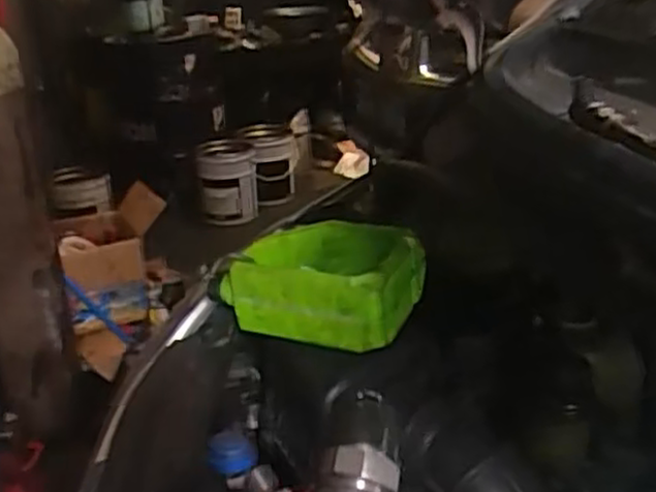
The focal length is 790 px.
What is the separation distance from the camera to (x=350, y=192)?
3.565ft

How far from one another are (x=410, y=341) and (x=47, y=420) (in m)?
1.218

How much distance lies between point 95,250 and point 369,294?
4.721 ft

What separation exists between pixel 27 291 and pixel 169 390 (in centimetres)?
122.1

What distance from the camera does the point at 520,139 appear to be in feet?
2.650

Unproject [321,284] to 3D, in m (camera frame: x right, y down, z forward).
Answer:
(-0.010, 0.041, 0.835)

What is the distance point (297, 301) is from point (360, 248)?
0.122 metres

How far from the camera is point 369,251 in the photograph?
932 mm

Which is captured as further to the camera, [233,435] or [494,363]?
[494,363]

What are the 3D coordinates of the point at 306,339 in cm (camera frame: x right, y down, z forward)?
(-2.7, 10.4, 87.5)

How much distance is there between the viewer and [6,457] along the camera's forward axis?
1.698m

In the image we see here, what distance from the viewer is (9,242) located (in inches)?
70.99

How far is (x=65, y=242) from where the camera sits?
2099 mm

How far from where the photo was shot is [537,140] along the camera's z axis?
0.781m

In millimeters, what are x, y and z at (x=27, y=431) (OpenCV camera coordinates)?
(-694, 427, 1740)

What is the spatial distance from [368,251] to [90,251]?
4.465ft

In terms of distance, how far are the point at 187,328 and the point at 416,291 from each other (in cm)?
28.0

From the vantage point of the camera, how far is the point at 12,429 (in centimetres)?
170.6

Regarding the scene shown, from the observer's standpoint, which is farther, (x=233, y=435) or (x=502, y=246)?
(x=502, y=246)

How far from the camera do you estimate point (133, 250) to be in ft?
7.039
